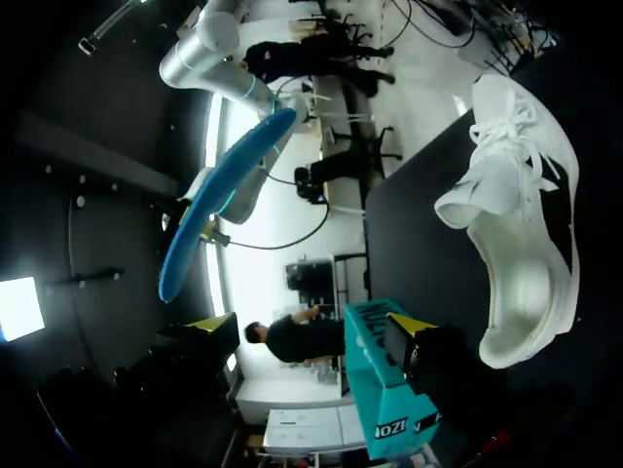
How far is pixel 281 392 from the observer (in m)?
2.857

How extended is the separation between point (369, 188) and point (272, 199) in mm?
1565

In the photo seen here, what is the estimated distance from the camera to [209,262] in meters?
2.703

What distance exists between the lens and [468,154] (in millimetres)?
226

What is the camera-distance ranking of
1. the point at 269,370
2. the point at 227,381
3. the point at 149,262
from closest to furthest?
1. the point at 149,262
2. the point at 227,381
3. the point at 269,370

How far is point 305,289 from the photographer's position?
2.772m

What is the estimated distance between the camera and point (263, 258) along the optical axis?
10.438 feet

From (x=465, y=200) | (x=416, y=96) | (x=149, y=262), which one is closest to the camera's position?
(x=465, y=200)

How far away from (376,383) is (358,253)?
2.682m

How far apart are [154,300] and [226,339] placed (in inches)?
124.14

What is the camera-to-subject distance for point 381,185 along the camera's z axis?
2.129 ft

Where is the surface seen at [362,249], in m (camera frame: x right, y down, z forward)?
(0.799, 0.157, 3.194)

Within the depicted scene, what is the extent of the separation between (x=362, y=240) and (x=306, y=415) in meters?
3.010

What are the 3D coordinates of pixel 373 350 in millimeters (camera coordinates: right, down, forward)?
(121, 220, 353)

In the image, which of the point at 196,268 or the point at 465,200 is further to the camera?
the point at 196,268

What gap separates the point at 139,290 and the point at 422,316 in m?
2.972

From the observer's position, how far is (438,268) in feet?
1.160

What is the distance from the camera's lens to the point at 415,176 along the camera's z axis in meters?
0.414

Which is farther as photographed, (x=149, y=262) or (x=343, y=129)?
(x=343, y=129)

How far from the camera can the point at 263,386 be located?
3.033 metres

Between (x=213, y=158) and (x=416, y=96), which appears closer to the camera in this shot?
(x=416, y=96)

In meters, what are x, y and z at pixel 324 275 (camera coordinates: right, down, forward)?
(0.169, 0.492, 2.767)

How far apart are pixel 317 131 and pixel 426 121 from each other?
1.845 metres
